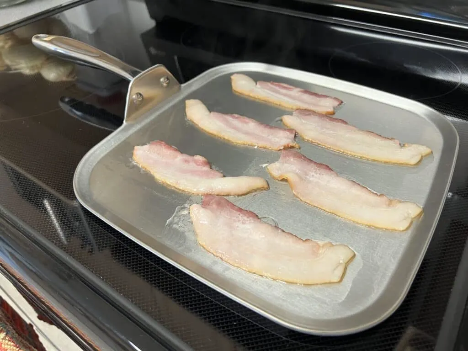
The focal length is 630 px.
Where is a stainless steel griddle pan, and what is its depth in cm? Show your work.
Location: (291, 215)
Opposite edges: (35, 44), (428, 241)
Apparent size = sqrt((428 - 35)^2 + (241 - 44)^2) = 440 px
Actual size ≈ 43.0 cm
Distance = focal length * actual size / apparent size = 630 * 43.0 / 440 = 61.6 cm
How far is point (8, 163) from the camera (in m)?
0.667
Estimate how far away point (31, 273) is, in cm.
55.0
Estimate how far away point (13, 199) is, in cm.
62.2
